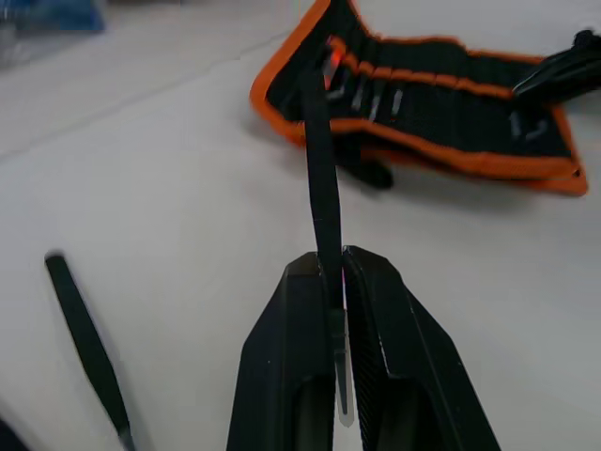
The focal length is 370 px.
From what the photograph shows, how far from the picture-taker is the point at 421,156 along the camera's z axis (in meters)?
0.207

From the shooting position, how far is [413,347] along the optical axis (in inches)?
2.44

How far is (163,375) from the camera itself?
0.133 m

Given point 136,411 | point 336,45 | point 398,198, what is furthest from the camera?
point 336,45

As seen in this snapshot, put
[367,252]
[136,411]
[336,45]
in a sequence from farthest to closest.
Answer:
[336,45] → [136,411] → [367,252]

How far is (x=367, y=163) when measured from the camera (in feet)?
0.686

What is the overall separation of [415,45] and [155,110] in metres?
0.206

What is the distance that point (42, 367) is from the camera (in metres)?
0.133

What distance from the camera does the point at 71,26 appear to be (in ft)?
1.040

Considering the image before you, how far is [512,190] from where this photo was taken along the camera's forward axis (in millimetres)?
198

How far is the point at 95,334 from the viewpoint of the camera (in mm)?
141

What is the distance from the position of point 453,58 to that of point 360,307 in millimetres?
271

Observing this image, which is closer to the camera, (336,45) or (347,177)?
(347,177)

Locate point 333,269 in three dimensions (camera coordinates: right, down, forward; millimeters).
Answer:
(8, 11, 94)

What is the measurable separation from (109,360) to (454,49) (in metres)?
0.308

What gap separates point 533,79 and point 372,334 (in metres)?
0.270

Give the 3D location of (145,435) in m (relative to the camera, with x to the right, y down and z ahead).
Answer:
(-0.051, 0.069, 0.120)

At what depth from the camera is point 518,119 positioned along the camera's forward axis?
24.3 centimetres

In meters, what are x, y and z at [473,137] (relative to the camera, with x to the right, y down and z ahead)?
(0.103, -0.052, 0.218)

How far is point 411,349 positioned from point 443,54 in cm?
28.4

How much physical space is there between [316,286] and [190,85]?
23.3cm

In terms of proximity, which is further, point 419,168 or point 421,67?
point 421,67

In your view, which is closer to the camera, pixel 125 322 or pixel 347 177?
pixel 125 322
